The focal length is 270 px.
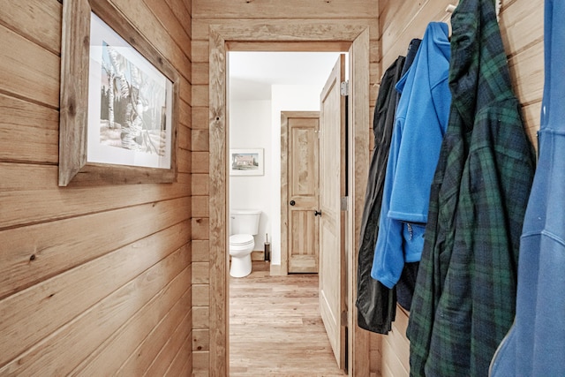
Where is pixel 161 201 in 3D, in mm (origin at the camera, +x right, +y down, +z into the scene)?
(-533, 58, 1188)

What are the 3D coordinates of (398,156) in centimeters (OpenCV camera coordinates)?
(37, -10, 86)

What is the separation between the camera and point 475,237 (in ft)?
2.00

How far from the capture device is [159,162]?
1.13m

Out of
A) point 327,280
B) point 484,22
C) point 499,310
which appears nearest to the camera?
point 499,310

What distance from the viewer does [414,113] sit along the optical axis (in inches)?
32.3

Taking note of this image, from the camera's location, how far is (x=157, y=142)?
1115 millimetres

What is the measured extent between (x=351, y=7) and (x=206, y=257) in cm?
165

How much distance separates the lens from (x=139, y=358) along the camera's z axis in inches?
39.3

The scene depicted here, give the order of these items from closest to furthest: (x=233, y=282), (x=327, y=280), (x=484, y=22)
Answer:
1. (x=484, y=22)
2. (x=327, y=280)
3. (x=233, y=282)

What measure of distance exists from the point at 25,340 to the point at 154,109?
823mm

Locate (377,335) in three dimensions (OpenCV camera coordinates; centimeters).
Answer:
(54, 83, 154)

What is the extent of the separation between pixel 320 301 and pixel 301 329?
29 cm

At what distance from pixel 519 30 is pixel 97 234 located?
123 centimetres

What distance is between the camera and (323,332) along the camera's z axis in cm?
219

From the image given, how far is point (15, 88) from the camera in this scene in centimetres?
54

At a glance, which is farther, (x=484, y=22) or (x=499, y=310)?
(x=484, y=22)

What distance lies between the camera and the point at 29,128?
1.89ft

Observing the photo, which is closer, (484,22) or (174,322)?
(484,22)

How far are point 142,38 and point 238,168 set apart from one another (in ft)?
9.81

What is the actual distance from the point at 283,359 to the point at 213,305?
29.6 inches

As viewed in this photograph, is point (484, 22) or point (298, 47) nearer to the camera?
point (484, 22)

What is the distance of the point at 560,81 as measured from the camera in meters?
0.45
